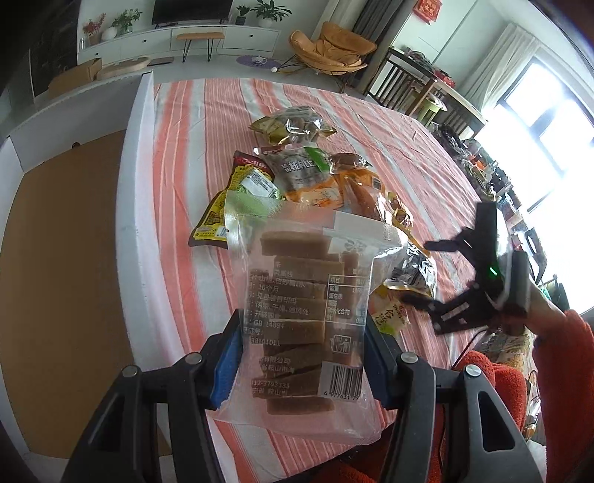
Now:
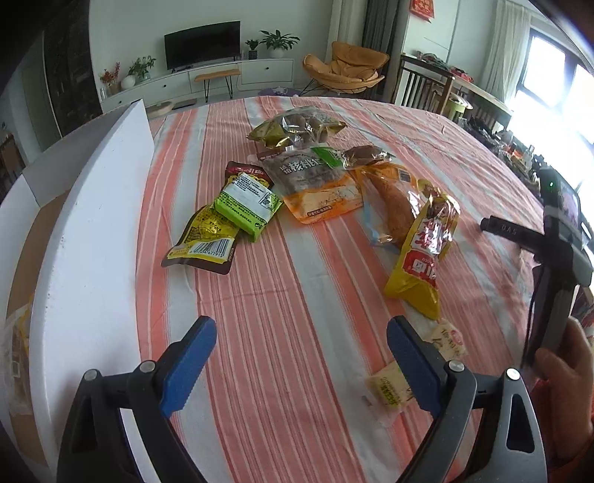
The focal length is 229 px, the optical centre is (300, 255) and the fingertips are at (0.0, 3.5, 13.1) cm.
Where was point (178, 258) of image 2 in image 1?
[205, 240]
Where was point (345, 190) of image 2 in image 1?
[330, 191]
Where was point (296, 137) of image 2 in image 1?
[293, 136]
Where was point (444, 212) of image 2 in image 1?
[403, 222]
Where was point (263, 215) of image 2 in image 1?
[272, 209]
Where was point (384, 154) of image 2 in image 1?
[363, 162]
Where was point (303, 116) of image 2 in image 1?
[304, 120]
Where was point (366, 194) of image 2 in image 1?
[346, 197]
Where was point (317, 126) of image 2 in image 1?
[314, 130]
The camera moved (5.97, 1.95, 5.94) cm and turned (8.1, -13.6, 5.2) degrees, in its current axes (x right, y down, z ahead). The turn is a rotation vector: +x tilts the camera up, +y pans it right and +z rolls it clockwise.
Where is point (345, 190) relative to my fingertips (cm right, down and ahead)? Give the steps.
Same point in image 1: (330, 191)
Lens distortion: small
Corrected for the turn = (330, 191) rotated by (-8.1, 13.6, -5.2) degrees = (382, 217)
Parallax in x = 382 − 345 = 37 px
Pixels from centre = 382 − 300 = 82 px
Depth = (focal length × move right − pixels from centre × move ahead) ÷ parallax = (229 × 5.97 − 82 × 5.94) ÷ 37 = (1367.13 − 487.08) ÷ 37 = 880.05 ÷ 37 = 23.8 cm
Right of the camera ≈ 4.9 cm
Down from the camera ≈ -7.1 cm
From the fingertips = (right, down, depth) − fingertips = (4.9, -7.1, 23.8) − (0.0, 3.5, 13.1) = (4.9, -10.6, 10.7) cm
Would closing now pinch that exact spot? no
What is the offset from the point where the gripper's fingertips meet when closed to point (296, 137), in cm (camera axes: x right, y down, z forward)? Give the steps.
Same point in image 1: (293, 136)
Lens distortion: large, but it mostly cancels out here
Corrected for the turn = (293, 136) rotated by (-8.1, 13.6, -5.2) degrees = (338, 172)
Parallax in x = 338 − 296 = 42 px
Pixels from centre = 338 − 300 = 38 px
Depth = (focal length × move right − pixels from centre × move ahead) ÷ parallax = (229 × 5.97 − 38 × 5.94) ÷ 42 = (1367.13 − 225.72) ÷ 42 = 1141.41 ÷ 42 = 27.2 cm
Right of the camera ≈ -0.6 cm
Down from the camera ≈ -15.6 cm
From the fingertips = (right, down, depth) − fingertips = (-0.6, -15.6, 27.2) − (0.0, 3.5, 13.1) = (-0.6, -19.1, 14.1) cm
Would closing now pinch that exact spot? no
